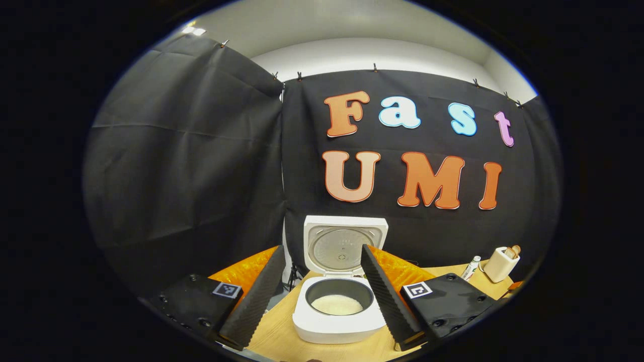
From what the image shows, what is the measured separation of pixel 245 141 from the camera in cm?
72.8

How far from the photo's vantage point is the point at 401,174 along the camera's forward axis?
764mm

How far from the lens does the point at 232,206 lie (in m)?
0.651

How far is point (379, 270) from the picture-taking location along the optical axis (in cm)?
9.4

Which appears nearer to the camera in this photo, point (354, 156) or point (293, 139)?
point (354, 156)

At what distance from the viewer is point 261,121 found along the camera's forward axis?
84.3 cm

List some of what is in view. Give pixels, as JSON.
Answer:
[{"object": "white rice cooker", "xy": [338, 306]}]

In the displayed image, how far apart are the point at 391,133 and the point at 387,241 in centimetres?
67.8

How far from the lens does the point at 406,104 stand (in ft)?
2.411

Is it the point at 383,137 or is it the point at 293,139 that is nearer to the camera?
the point at 383,137

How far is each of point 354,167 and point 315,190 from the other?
29.0 centimetres

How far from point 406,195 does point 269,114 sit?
0.974m

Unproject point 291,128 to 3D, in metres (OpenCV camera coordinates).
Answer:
(-0.201, -0.407, 1.008)

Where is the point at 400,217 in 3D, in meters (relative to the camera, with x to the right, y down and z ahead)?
(0.422, 0.219, 0.772)

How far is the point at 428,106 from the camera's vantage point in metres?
0.678

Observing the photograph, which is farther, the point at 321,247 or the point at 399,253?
the point at 399,253

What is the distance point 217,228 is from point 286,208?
53.3 cm

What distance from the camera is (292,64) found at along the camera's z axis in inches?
38.67
